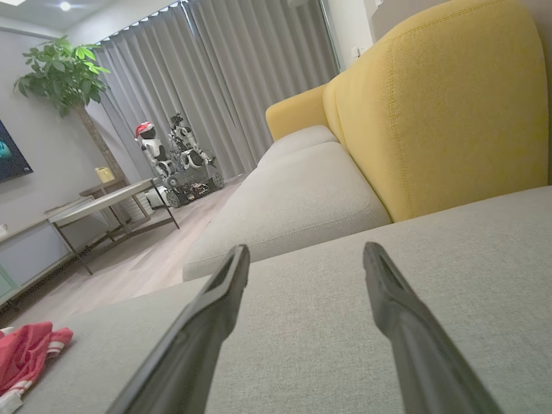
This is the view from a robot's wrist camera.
How distant is pixel (261, 96) from pixel (336, 264) (metres)?
3.646 m.
How distant is pixel (298, 30) from pixel (351, 325) (metres)?
3.853 m.
How distant is pixel (295, 184) from pixel (259, 100) (metres)?
3.082 m.
Check the photo: how much farther is pixel (261, 96) than pixel (295, 184) (metres)?
2.778 m.
Quick one: pixel (317, 267) or pixel (351, 325), which is farther out from the camera?
Pixel (317, 267).
What is the distance between the camera and pixel (298, 30) (metres)?
3.446 m.
How far does pixel (336, 264) lie from the point of view of this shot (metres)?
0.393 m.
How far away from the viewer does pixel (259, 100) sit (metres)?
3.737 m.
